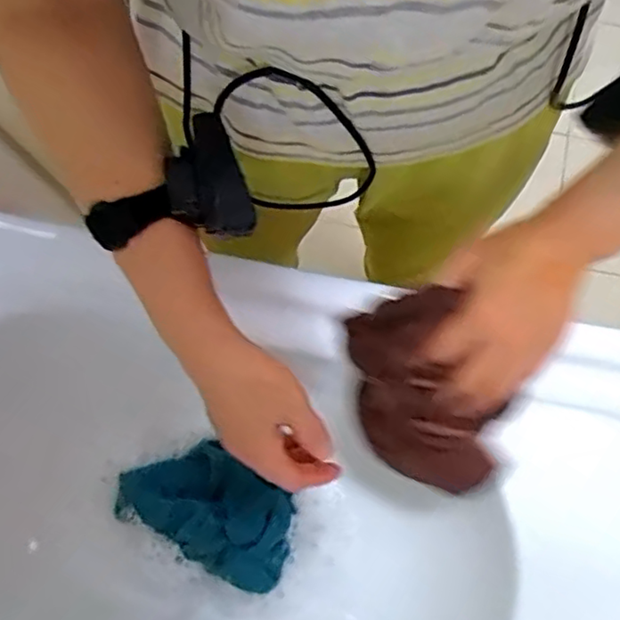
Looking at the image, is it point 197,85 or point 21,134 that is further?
point 21,134

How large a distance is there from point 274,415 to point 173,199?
0.141m

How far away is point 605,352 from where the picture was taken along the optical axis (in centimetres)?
49.7

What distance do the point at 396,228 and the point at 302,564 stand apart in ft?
1.180

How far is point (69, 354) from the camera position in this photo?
0.576 m

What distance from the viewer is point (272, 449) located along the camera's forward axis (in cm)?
39.0

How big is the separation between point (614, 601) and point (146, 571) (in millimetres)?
406

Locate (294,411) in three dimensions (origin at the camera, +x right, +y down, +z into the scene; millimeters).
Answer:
(-10, 63, 384)

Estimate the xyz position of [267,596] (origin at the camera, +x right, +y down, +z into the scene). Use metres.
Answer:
(-0.040, 0.269, 0.581)

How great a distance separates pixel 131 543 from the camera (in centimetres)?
59.8

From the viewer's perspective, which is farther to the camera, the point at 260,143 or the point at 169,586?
the point at 169,586

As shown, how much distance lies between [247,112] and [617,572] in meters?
0.438

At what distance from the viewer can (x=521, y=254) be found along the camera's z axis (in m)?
0.420

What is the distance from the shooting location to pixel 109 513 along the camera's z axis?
0.601 metres

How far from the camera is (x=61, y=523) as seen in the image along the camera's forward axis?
0.575m

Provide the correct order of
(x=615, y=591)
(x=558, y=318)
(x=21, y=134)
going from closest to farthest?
1. (x=558, y=318)
2. (x=615, y=591)
3. (x=21, y=134)

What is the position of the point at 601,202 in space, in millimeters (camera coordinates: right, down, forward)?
(185, -68, 392)

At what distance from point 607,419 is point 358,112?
311 mm

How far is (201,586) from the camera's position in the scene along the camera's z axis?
594 millimetres

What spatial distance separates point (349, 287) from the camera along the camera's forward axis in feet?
1.627

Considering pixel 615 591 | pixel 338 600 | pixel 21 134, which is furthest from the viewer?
pixel 21 134

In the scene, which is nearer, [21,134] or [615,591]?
[615,591]

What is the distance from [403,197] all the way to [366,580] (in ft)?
1.181
